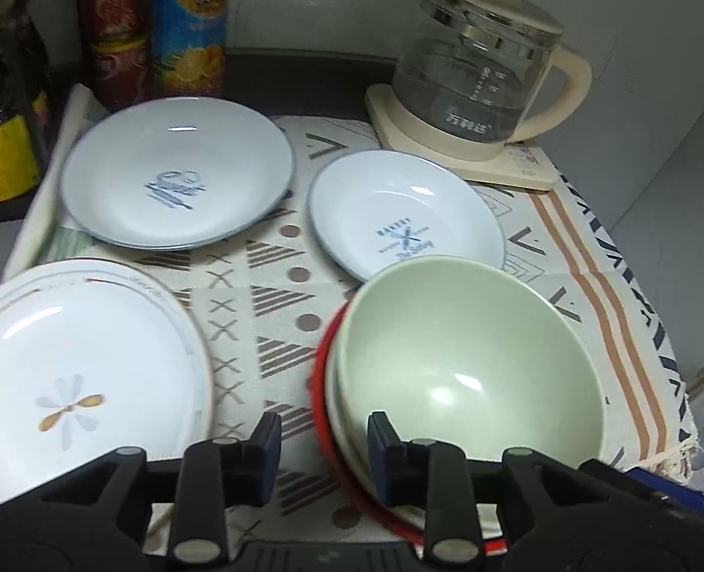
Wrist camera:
| the green bowl located at [462, 361] distance to camera (cm) | 27.2 |
| point [583, 145] distance from lens (cm) | 75.4 |
| pixel of the small bakery plate | [405, 218] |
| point [559, 340] depth (from camera) (cm) | 24.2 |
| large blue-rimmed plate (x, y) | [177, 183] |
| pixel of the patterned cloth | [266, 307] |
